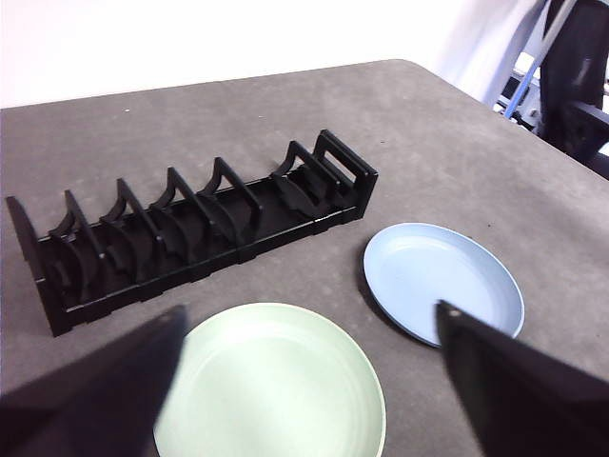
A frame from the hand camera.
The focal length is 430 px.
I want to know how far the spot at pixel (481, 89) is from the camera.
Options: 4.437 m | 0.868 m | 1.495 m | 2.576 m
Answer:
1.495 m
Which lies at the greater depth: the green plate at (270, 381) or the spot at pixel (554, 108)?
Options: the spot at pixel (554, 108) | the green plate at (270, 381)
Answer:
the spot at pixel (554, 108)
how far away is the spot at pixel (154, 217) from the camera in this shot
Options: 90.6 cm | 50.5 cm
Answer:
50.5 cm
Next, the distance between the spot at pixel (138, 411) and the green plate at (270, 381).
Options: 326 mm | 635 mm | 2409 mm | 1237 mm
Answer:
326 mm
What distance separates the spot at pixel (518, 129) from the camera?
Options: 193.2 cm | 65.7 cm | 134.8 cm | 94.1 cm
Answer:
94.1 cm
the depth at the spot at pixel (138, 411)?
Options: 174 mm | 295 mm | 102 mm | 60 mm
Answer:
102 mm
